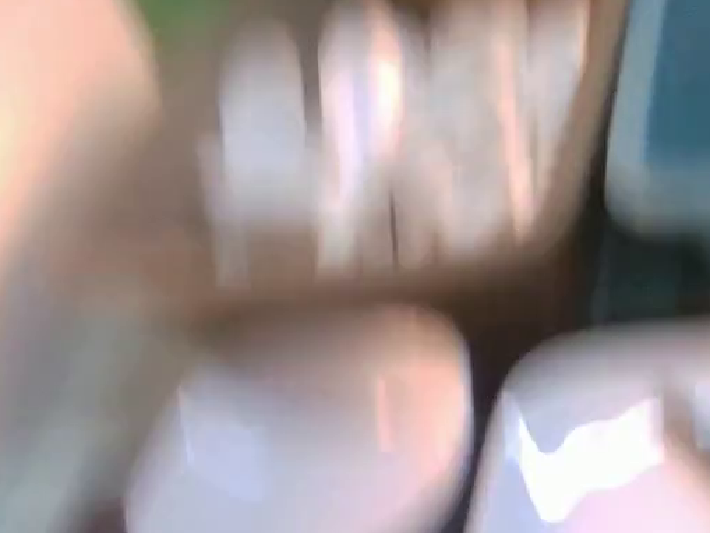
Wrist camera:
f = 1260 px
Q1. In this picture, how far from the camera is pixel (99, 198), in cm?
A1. about 51.3 cm

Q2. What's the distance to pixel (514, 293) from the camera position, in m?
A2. about 0.400 m

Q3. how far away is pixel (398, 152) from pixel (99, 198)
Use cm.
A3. about 12.5 cm

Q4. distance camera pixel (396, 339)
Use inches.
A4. about 16.5 in

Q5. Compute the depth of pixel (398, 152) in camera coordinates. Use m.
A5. about 0.457 m

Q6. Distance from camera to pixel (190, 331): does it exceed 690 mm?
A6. no

